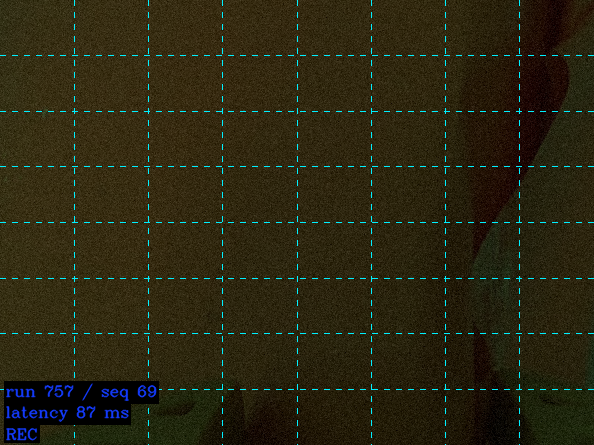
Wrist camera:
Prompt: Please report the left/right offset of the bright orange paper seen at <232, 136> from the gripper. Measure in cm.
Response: left 2.4 cm

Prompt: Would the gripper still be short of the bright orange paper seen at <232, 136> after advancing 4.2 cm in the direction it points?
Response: no

